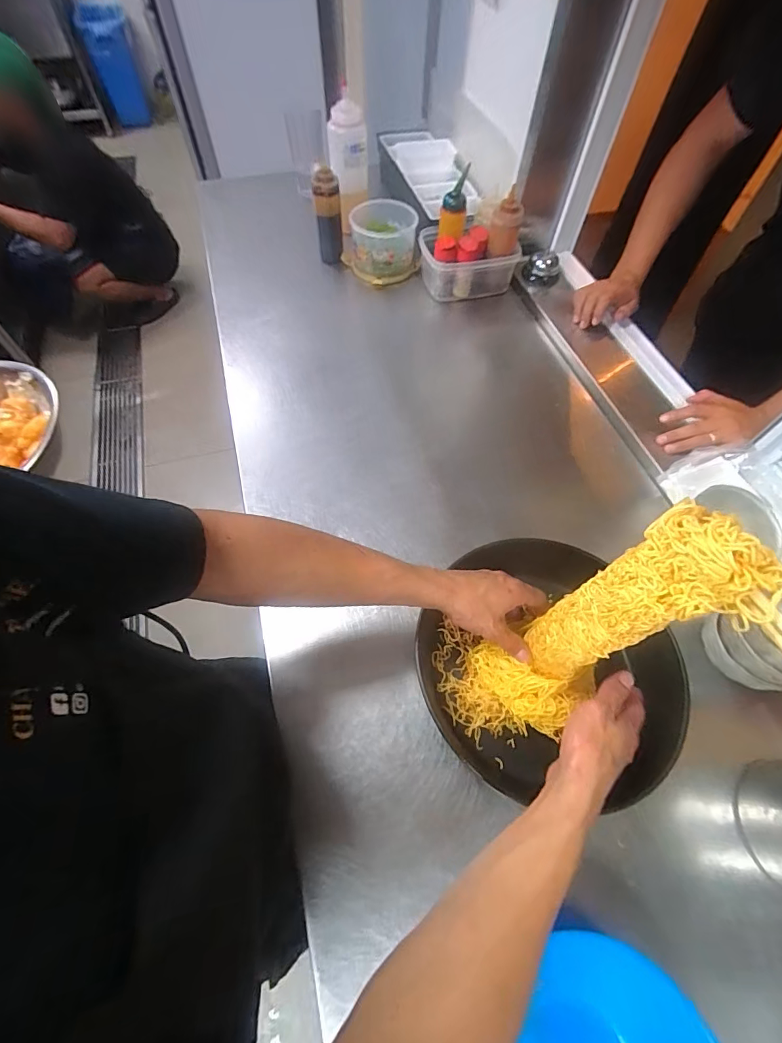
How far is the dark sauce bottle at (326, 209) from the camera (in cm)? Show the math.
Opposite edges: (322, 164), (334, 265)
Physical size ≈ 21.8 cm
Size in the image = √((334 - 322)² + (265 - 164)²) = 102 px
Focal length ≈ 430 px
Depth = focal length · physical size / size in the image = 430 · 21.8 / 102 = 91.9 cm
